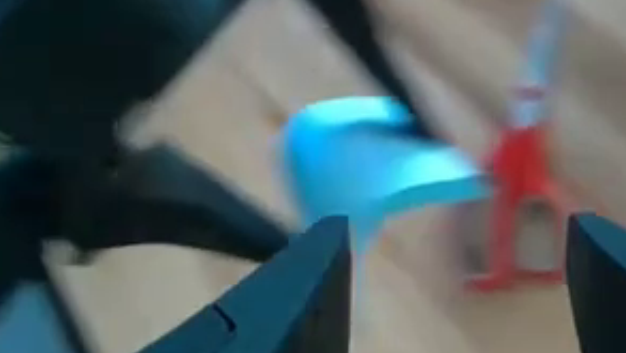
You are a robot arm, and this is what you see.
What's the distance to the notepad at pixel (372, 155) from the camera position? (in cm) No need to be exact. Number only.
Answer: 22
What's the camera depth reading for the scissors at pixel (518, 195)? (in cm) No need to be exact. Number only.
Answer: 39
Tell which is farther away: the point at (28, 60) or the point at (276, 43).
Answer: point at (276, 43)
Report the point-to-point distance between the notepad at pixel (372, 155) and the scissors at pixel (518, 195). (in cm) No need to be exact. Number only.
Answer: 20
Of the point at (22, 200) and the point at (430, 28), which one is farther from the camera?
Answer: point at (430, 28)
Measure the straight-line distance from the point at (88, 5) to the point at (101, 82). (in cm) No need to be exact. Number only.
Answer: 2
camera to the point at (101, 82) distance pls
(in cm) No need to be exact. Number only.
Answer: 18
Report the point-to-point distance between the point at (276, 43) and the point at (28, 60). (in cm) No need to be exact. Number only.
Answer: 36
